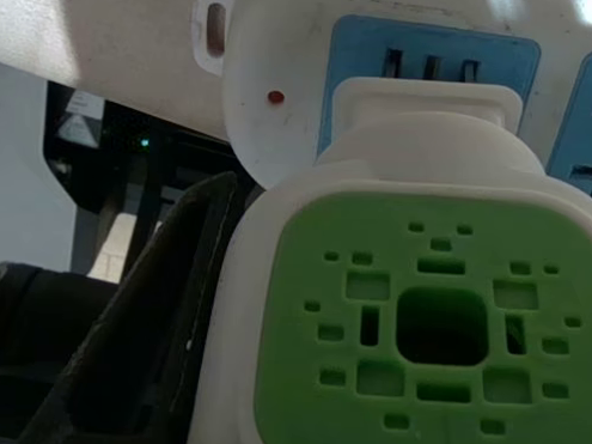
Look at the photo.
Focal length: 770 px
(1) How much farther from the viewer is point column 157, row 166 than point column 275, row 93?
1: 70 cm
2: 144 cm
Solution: 1
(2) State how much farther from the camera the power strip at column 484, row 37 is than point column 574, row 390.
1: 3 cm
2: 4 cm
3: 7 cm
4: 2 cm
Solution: 3
